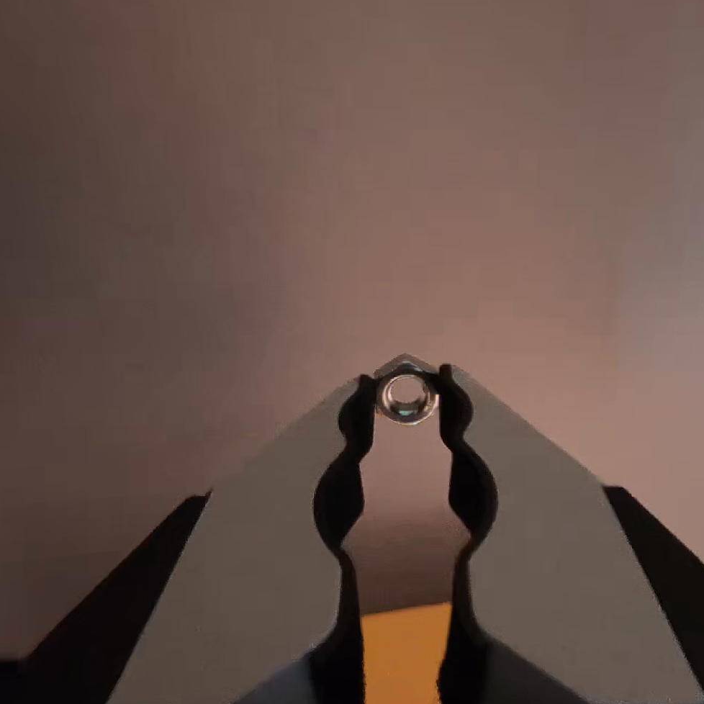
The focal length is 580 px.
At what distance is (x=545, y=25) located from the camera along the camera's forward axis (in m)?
0.25

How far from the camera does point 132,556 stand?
0.08 m

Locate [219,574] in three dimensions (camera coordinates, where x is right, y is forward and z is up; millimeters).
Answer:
(-18, 79, -31)

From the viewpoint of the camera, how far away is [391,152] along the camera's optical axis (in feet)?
0.80

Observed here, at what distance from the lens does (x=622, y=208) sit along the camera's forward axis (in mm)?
267

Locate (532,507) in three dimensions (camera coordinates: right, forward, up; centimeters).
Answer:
(2.9, 8.7, -2.5)

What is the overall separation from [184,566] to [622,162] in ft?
0.85

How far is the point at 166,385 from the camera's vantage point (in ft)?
0.80

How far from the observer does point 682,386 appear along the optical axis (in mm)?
292

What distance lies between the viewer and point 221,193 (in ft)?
0.77

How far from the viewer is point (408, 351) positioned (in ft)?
0.86

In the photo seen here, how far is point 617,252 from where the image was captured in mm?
271

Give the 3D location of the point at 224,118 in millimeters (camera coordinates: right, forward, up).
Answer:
(-44, 232, 82)
